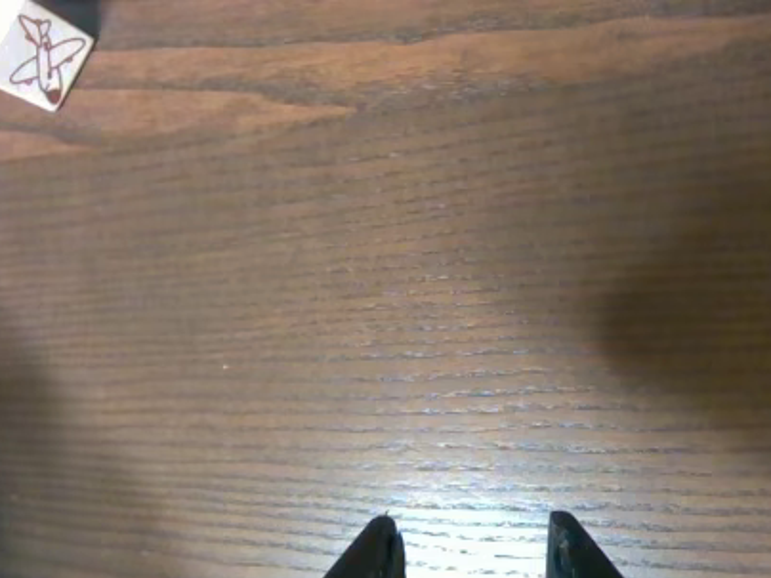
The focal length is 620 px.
To move the airplane drawing @ column 54, row 56 closer to the middle of the picture, which way would it have to go, right or left?
Options: right | left
Answer:
right
If the gripper must avoid moving toward the cream cube @ column 12, row 44, should it shift left or right in the camera image?
Options: right | left
Answer:
right
If a tool sits on the left side of the airplane drawing @ column 54, row 56 in the camera's view and pushes it sideways, will the airplane drawing @ column 54, row 56 move away from the gripper?
Options: yes | no
Answer:
no
